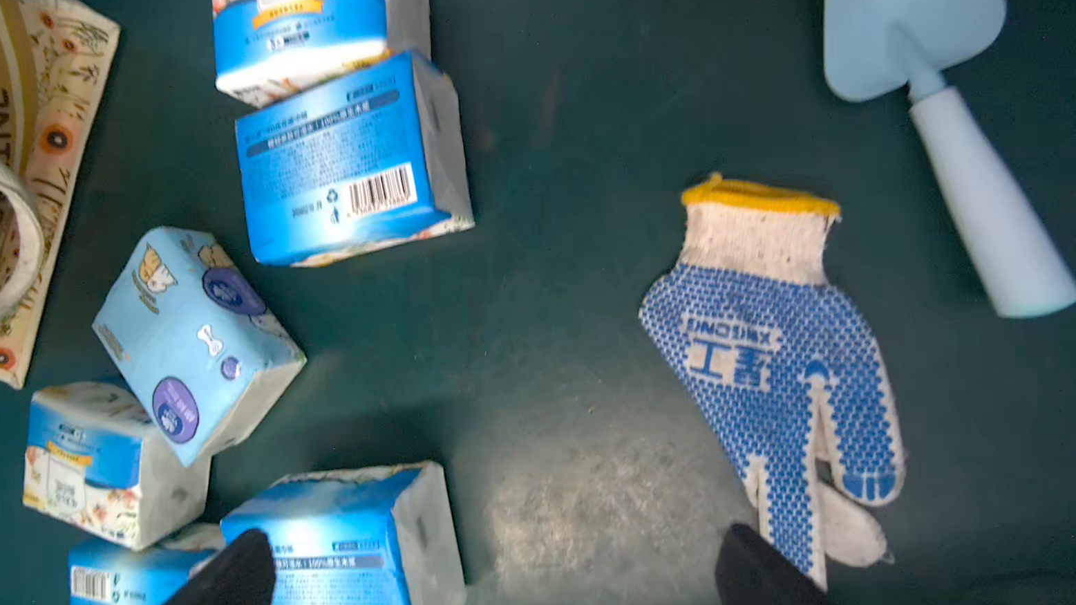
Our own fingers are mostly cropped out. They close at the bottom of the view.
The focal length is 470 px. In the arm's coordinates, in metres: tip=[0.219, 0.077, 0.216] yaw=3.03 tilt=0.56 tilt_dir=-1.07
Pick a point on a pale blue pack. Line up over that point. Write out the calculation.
Pale blue pack: pixel (194, 341)
Going straight down, the gripper lands at: (599, 383)
Offset right in the picture ~ -0.274 m
Offset up in the picture ~ 0.018 m
Picture right, in the arm's axes = (cos(yaw), sin(yaw)) = (cos(3.03), sin(3.03)) = (-0.994, 0.111)
Picture up, in the arm's axes = (-sin(yaw), cos(yaw)) = (-0.111, -0.994)
Move = offset right * picture right + offset up * picture up = -0.274 * (-0.994, 0.111) + 0.018 * (-0.111, -0.994) = (0.270, -0.048) m
Target = tip + move = (0.219, 0.077) + (0.270, -0.048) = (0.489, 0.029) m
Length of the move = sqrt(0.270**2 + (-0.048)**2) = 0.274 m
Lined up before the move (within 0.02 m)? 0.274 >= 0.02, so no
